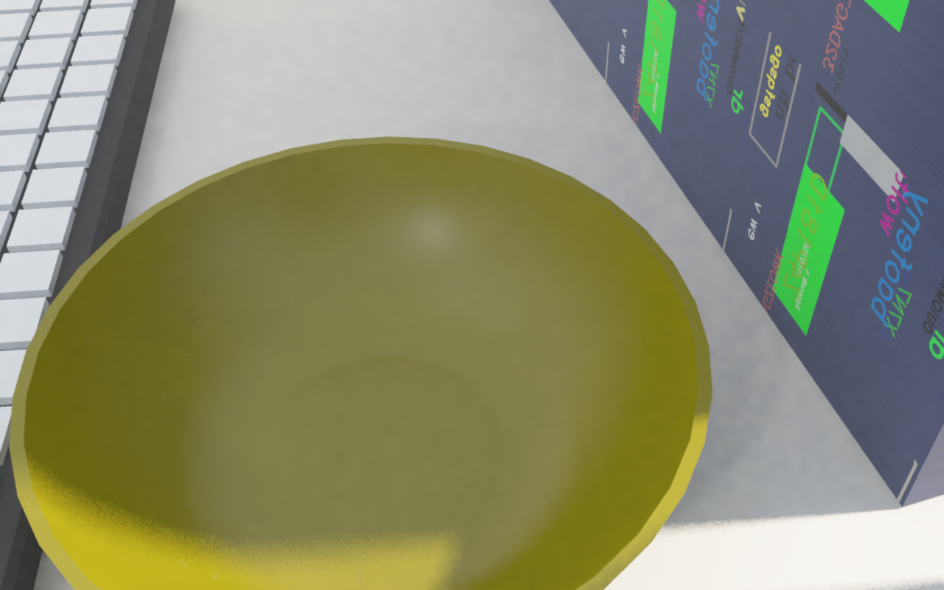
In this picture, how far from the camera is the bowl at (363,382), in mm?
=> 282 millimeters
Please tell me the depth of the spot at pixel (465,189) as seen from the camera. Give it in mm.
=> 291 millimeters
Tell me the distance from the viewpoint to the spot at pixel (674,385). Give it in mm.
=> 240 millimeters
